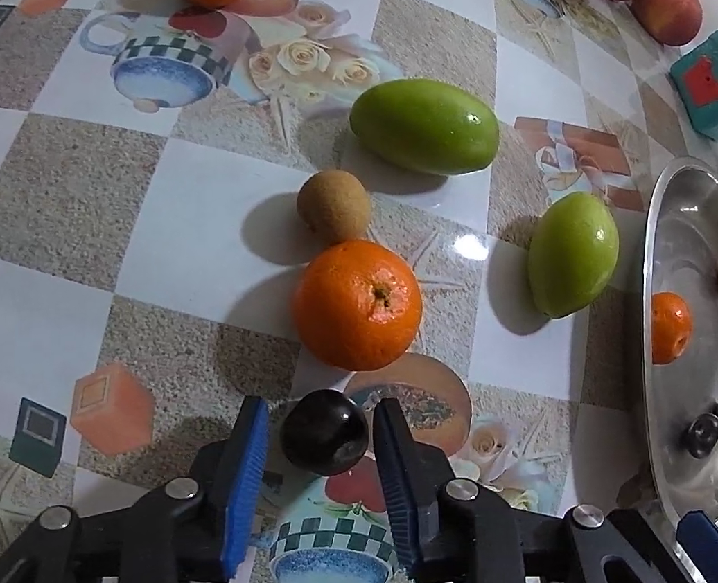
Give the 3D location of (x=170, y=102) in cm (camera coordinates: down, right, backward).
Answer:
(-7.6, -7.3, -14.4)

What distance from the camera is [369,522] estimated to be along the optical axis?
0.457 ft

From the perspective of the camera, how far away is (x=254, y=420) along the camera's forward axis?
10.4cm

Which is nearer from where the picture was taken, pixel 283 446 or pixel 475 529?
pixel 475 529

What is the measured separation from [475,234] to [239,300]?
0.100m

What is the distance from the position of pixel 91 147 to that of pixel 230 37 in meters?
0.077

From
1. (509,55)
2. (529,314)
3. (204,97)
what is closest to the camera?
(204,97)

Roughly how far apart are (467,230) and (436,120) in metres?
0.050

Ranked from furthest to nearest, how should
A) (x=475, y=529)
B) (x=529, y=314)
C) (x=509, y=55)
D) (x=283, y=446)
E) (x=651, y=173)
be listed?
(x=651, y=173)
(x=509, y=55)
(x=529, y=314)
(x=283, y=446)
(x=475, y=529)

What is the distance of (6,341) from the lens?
111 mm

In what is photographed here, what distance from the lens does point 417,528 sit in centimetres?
7.1

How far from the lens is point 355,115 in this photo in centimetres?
14.9

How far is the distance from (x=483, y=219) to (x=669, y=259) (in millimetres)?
154

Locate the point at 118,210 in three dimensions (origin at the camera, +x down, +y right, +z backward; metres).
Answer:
(-0.029, -0.085, -0.131)

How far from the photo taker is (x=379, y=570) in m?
0.138

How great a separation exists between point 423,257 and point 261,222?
2.49 inches

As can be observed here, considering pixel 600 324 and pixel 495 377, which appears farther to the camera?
pixel 600 324

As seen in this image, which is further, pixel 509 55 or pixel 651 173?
pixel 651 173

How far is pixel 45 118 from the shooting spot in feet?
0.416

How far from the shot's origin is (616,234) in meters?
0.158

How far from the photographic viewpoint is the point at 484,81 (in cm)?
19.1

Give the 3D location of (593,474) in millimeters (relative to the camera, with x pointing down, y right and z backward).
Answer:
(90, 120, -176)

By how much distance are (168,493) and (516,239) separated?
0.548ft
